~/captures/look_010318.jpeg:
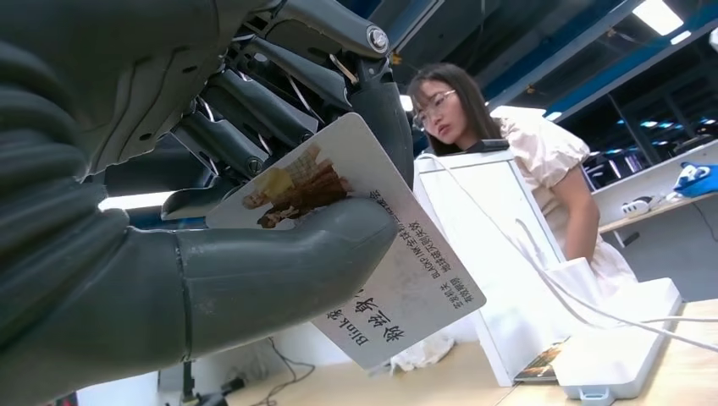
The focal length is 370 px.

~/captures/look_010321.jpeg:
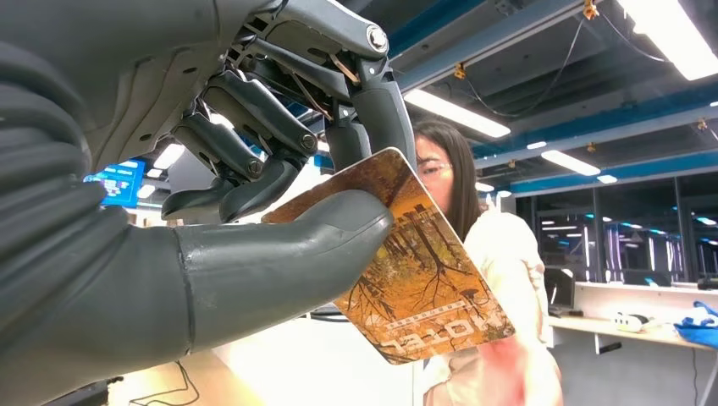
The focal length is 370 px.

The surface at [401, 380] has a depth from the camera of 17.5 inches.
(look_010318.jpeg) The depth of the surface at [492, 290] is 15.2 inches.
